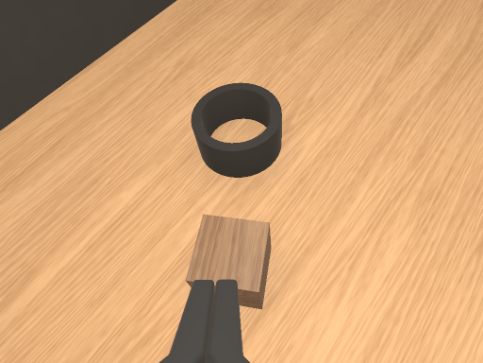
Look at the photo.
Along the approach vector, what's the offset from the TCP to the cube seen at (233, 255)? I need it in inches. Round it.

6 inches

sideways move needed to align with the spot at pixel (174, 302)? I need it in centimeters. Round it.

left by 6 centimeters

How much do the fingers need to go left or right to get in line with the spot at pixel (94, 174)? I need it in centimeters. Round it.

left by 17 centimeters

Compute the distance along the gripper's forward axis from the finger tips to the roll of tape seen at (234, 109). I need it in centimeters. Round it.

33 centimeters

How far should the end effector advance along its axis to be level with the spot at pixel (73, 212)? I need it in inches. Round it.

10 inches

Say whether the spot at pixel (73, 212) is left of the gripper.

yes

